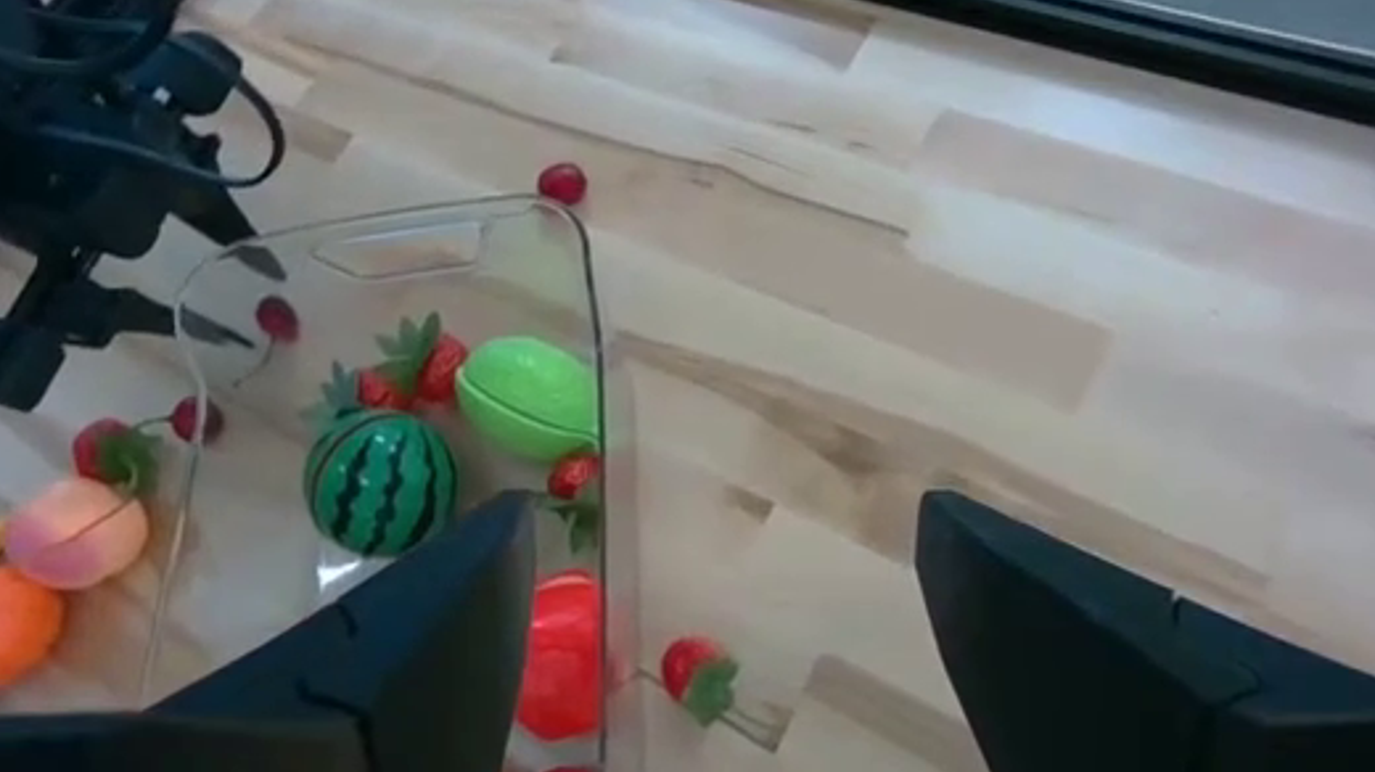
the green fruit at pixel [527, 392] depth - 14 inches
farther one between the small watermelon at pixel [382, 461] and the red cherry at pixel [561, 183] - the red cherry
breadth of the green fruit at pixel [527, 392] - 2 inches
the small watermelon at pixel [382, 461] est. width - 2 inches
